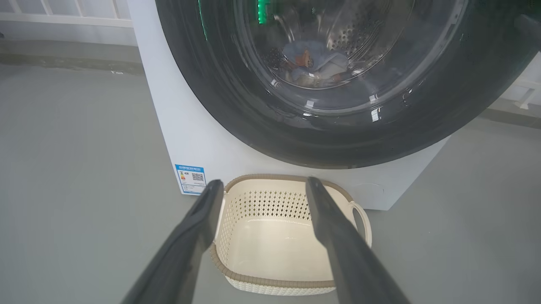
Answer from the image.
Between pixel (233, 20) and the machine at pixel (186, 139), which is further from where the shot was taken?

The machine at pixel (186, 139) is the farther one.

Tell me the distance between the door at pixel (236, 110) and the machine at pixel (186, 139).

My estimate is 0.146 m.

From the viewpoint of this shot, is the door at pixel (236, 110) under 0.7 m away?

Yes.

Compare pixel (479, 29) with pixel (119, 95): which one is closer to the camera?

Pixel (479, 29) is nearer.

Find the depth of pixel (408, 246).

0.501 m.

